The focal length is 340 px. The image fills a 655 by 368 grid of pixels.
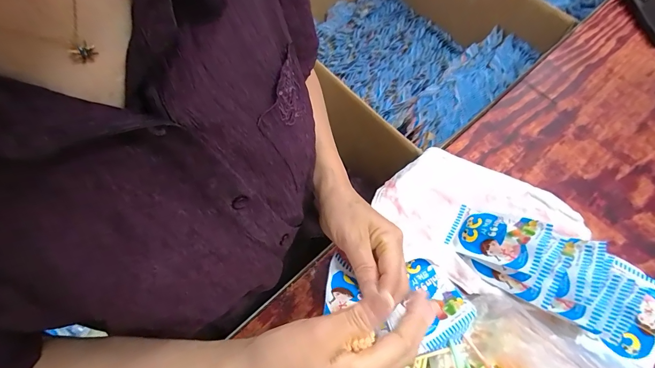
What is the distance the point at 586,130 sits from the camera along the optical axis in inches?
19.35

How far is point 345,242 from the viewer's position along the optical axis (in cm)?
31.5

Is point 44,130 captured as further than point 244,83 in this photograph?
No

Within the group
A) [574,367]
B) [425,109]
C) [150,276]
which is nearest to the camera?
[150,276]

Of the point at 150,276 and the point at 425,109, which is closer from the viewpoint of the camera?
the point at 150,276

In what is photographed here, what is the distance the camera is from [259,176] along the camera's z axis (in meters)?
0.269

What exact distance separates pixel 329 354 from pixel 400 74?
0.728m

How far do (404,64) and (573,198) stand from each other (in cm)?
51.2

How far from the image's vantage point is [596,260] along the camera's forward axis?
351mm

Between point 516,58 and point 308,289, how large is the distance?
63.0cm

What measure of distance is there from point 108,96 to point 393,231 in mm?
244

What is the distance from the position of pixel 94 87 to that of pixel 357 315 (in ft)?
0.689

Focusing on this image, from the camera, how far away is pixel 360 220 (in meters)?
0.319

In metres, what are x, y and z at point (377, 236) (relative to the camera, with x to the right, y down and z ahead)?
(0.047, 0.049, 0.316)

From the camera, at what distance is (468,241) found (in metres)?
0.410

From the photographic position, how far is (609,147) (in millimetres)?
480

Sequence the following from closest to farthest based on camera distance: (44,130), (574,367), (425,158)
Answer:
(44,130) < (574,367) < (425,158)

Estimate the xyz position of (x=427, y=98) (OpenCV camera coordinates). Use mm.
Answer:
(200, -171, 680)

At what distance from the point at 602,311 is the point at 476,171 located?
20.0 centimetres

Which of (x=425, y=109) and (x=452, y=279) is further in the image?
(x=425, y=109)

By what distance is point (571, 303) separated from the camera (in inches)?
13.48

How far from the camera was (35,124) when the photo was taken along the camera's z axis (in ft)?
0.504

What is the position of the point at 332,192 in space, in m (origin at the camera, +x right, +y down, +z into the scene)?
(0.005, 0.009, 0.342)
